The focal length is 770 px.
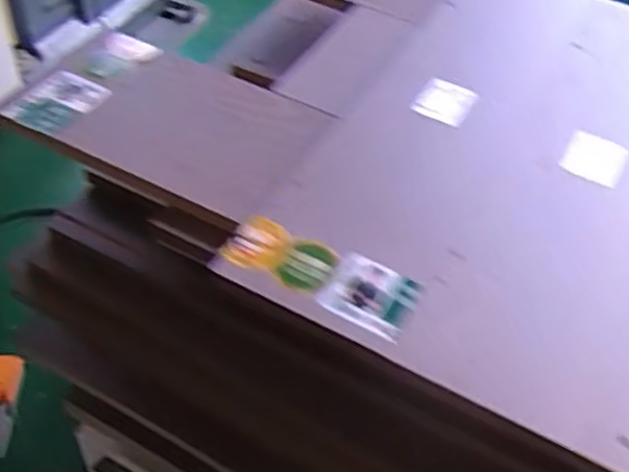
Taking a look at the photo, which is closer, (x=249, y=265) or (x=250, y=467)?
(x=249, y=265)

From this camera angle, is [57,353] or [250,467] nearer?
[250,467]

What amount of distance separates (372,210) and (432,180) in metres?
0.069

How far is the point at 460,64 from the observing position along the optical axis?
0.817 m

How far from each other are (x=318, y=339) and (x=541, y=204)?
0.761ft

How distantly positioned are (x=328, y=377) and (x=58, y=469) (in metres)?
1.075

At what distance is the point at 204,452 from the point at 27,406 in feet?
3.173

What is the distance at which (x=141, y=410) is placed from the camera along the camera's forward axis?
2.702 ft

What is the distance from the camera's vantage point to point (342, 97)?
0.778 metres

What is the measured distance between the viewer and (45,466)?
1.572 m

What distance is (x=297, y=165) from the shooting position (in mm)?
704

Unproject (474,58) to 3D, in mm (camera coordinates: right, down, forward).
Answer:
(170, -189, 819)

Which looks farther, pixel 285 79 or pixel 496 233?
pixel 285 79

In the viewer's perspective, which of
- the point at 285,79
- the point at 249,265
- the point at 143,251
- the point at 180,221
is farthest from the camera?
the point at 285,79

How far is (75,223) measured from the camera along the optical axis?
79.2 centimetres

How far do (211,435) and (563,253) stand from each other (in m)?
0.387

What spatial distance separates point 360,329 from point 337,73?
0.344 meters

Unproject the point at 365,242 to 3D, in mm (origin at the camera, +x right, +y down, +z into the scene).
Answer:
(42, 5, 628)

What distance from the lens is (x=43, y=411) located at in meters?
1.632

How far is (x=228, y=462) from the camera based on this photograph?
0.788m

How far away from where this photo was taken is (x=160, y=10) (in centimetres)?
178.6

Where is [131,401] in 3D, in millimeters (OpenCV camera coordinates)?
(-195, 177, 826)

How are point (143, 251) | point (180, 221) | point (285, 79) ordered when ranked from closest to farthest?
1. point (180, 221)
2. point (143, 251)
3. point (285, 79)
